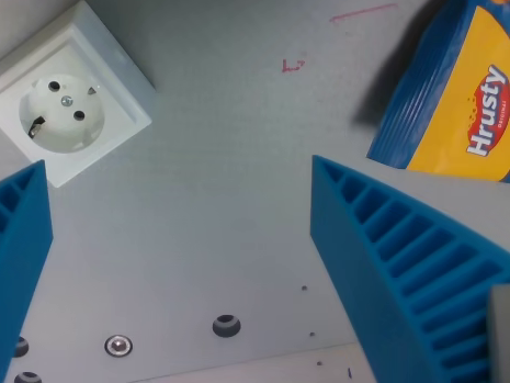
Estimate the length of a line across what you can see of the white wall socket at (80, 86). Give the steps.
Actual span ≈ 7.2 cm
Edges: (12, 140), (125, 53)
Span in pixels = √((125 - 12)² + (140 - 53)²) = 143 px
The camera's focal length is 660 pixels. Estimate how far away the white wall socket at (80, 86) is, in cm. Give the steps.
Depth = focal length × actual span / span in pixels = 660 × 7.2 / 143 = 33.2 cm
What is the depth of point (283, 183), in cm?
39.0
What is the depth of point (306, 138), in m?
0.38
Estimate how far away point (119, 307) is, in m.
0.42
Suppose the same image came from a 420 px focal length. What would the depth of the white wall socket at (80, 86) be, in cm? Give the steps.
Depth = focal length × actual span / span in pixels = 420 × 7.2 / 143 = 21.1 cm
